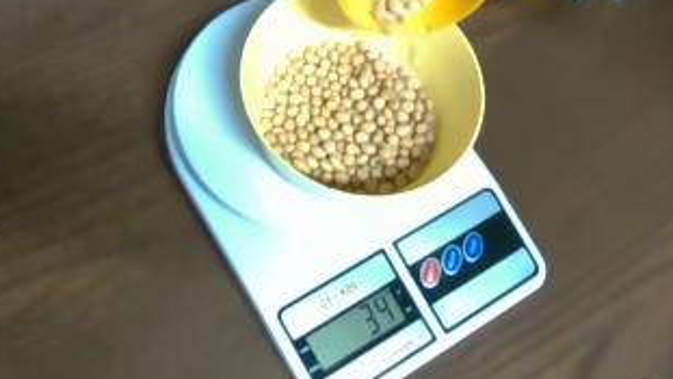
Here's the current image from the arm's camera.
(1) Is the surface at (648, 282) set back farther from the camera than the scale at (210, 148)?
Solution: Yes
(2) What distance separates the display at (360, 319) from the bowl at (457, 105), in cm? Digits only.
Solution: 12.1
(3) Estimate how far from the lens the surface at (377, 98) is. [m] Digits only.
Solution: 0.380
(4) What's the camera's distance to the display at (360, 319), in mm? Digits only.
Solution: 366
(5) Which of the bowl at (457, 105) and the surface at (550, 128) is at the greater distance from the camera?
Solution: surface at (550, 128)
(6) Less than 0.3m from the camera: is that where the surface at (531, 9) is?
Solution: No
